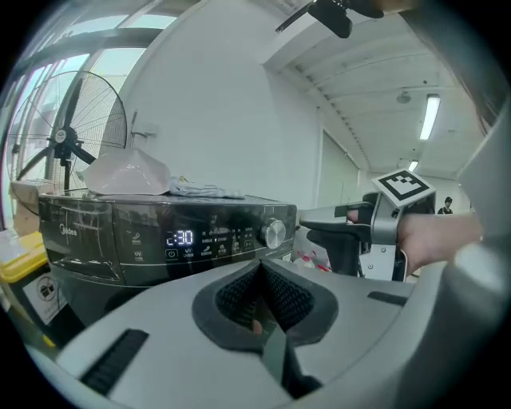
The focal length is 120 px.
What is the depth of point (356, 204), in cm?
13.0
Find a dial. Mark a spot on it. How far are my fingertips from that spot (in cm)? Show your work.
Where the fingertips would meet: at (265, 257), depth ≈ 11.0 cm
Dial: at (273, 232), depth ≈ 25.2 cm
Forward = object depth - fingertip depth = 25.2 - 11.0 = 14.2 cm
Right of the fingertips ≈ 2.7 cm
Down from the fingertips ≈ 1.2 cm
Straight-line distance = sqrt(forward^2 + right^2 + down^2) = sqrt(14.2^2 + 2.7^2 + 1.2^2) = 14.5 cm
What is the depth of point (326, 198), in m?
2.249
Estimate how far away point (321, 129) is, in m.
1.645
